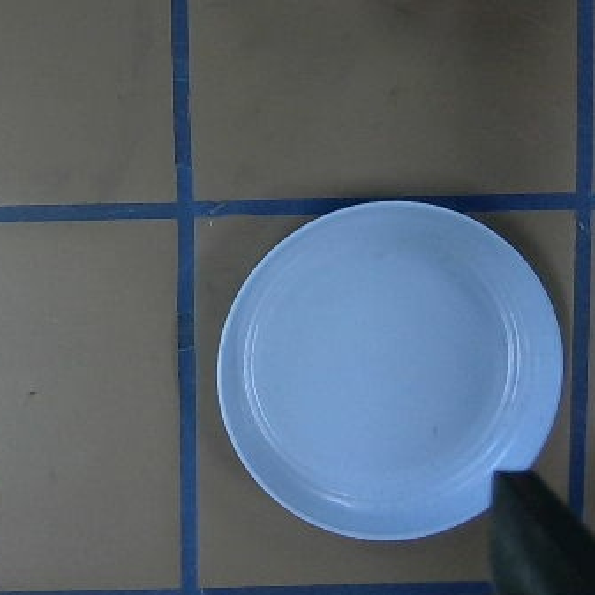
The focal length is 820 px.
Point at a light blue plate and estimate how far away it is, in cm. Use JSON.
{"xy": [392, 348], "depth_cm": 49.1}
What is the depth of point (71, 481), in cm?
49.9
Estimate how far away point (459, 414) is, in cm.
49.4
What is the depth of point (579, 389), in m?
0.498
